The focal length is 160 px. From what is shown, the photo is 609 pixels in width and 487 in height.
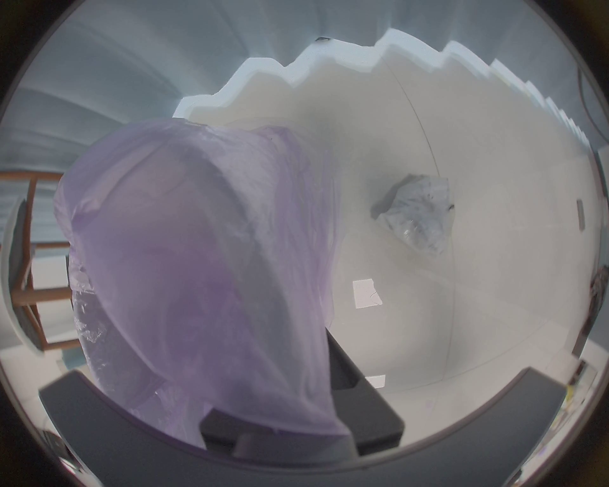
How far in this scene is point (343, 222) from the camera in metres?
0.245

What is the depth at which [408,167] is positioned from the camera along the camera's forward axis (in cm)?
21.8

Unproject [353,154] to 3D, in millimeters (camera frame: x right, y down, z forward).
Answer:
(80, -144, 239)

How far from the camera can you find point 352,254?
24.1 centimetres

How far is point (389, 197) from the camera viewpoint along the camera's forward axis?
0.752ft

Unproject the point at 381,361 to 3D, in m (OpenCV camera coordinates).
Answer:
(0.138, 0.211, 0.238)

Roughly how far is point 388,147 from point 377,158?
0.097ft

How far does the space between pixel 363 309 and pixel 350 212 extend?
0.502 feet

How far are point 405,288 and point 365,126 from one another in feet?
0.901

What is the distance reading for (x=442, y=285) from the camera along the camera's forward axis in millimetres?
211

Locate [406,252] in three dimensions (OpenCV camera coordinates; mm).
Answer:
(155, 12, 224)

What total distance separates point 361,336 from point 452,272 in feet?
0.604

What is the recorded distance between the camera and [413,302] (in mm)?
223

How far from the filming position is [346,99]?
23.6 cm

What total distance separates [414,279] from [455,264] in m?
0.077

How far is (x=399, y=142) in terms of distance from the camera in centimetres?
22.1

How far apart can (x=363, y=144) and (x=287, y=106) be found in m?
0.158

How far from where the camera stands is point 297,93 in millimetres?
242
